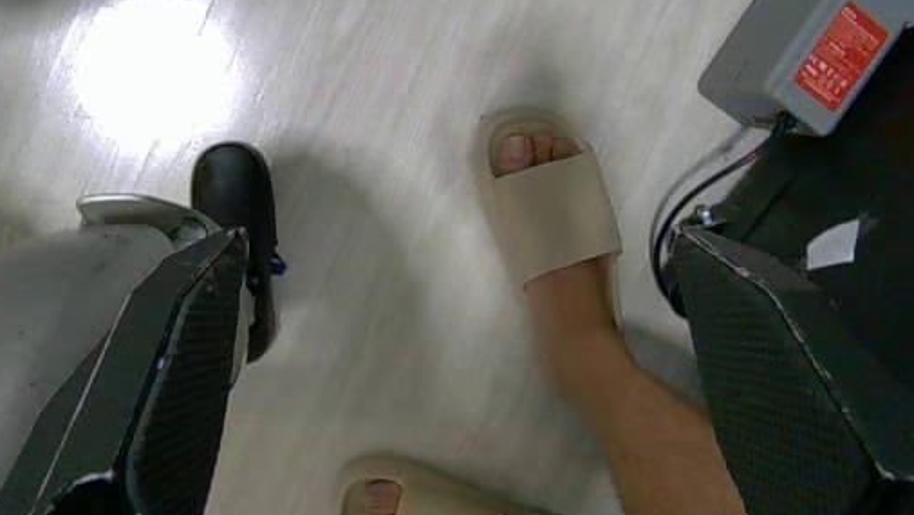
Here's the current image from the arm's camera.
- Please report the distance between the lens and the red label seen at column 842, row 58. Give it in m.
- 0.605 m
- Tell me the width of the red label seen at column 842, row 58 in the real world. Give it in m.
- 0.046 m
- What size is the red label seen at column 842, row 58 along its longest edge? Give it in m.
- 0.079 m
